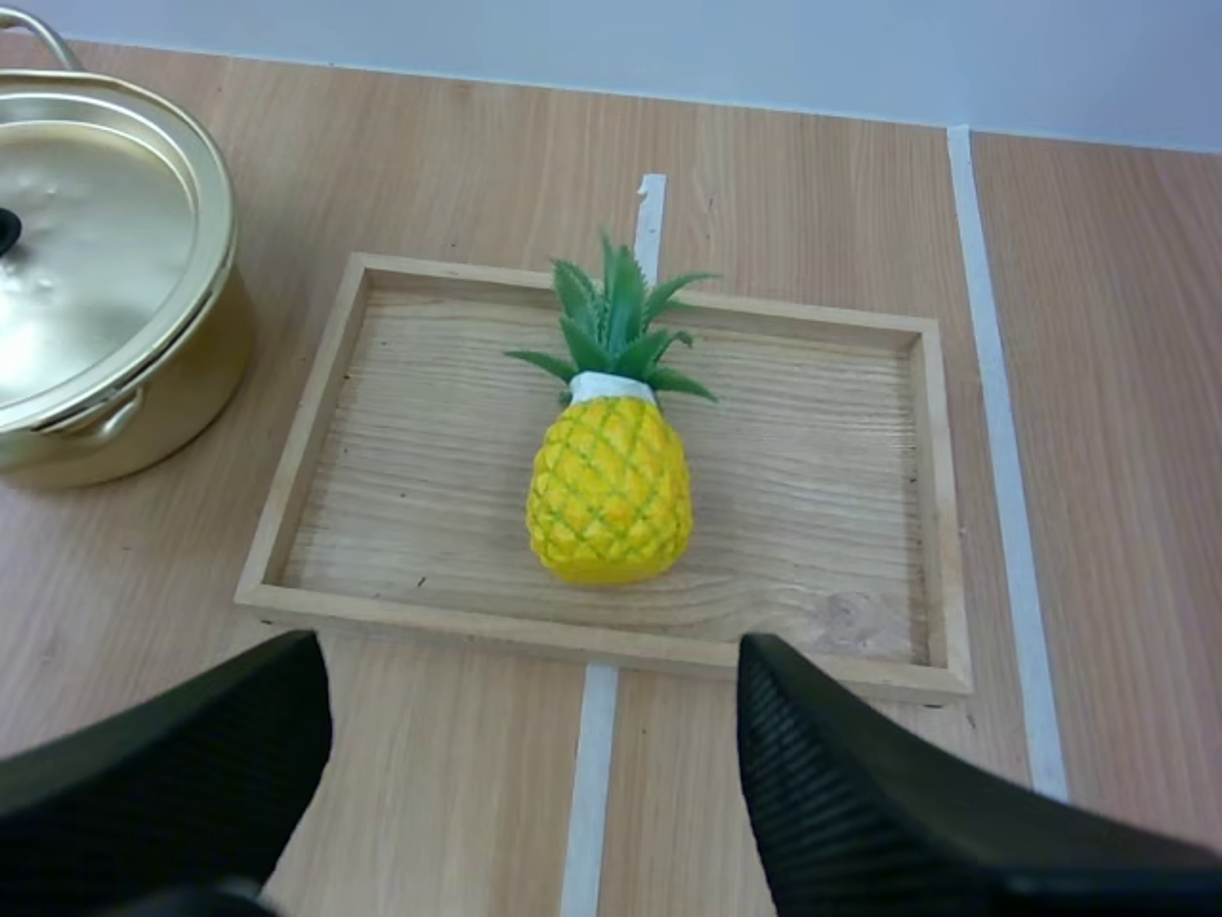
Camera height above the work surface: 286 mm
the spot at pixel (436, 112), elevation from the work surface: 0 mm
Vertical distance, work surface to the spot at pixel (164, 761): 203 mm
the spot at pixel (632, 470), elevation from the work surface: 66 mm
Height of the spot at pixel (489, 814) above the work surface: 0 mm
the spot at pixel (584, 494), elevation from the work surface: 64 mm
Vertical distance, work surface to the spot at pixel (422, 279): 21 mm
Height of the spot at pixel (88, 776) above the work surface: 213 mm
